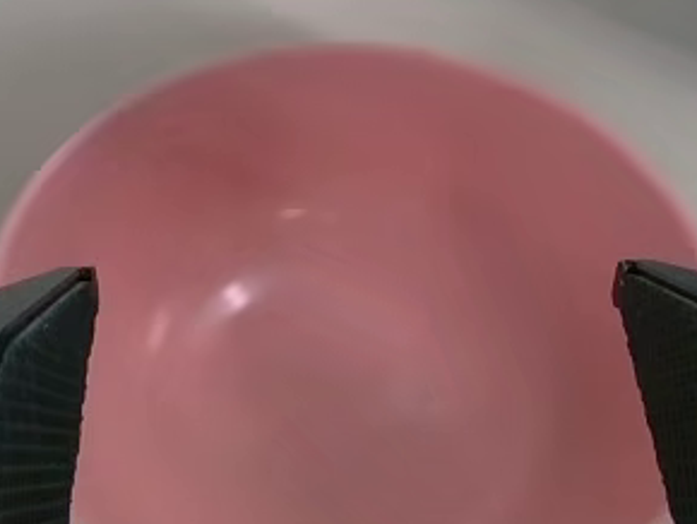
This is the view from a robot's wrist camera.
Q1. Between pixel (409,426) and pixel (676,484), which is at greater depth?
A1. pixel (409,426)

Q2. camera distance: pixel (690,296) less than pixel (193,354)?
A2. yes

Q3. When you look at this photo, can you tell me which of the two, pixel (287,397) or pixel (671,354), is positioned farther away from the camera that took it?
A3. pixel (287,397)

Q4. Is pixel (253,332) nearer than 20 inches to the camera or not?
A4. yes

